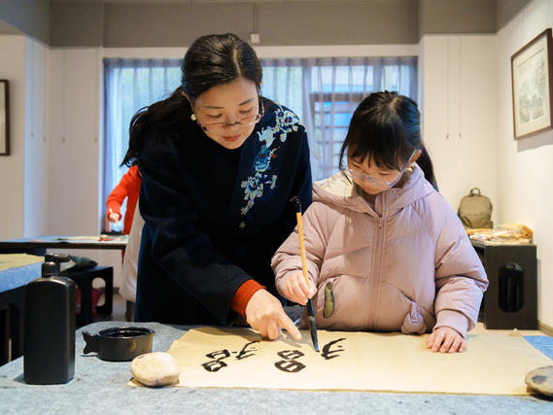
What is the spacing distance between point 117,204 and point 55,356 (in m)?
2.71

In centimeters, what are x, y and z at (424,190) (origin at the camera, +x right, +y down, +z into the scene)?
(34, -4, 125)

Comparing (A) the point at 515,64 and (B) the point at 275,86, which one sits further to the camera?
(B) the point at 275,86

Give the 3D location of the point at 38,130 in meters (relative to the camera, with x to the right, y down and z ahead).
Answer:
(-2.25, -0.73, 5.12)

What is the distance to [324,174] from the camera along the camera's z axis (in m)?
5.16

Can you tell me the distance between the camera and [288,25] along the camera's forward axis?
16.8 feet

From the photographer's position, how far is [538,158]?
372 centimetres

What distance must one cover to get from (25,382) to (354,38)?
478 centimetres

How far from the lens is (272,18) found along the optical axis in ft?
16.8

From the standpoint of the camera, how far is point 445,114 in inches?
188

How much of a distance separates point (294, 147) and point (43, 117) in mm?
4495

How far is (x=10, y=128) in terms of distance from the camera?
4.89 metres

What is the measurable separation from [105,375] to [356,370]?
0.41 meters

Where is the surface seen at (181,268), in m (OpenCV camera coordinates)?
(-0.21, 0.14, 1.20)

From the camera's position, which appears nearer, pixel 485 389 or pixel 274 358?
pixel 485 389

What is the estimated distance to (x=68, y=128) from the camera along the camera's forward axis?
5259 millimetres

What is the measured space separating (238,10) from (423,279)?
4.48 metres

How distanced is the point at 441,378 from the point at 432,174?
0.63 metres

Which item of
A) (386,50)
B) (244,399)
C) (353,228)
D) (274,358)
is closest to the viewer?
(244,399)

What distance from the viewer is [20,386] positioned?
822 millimetres

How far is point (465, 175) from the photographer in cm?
477

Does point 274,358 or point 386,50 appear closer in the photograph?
point 274,358

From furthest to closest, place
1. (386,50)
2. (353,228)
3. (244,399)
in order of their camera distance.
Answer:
(386,50), (353,228), (244,399)
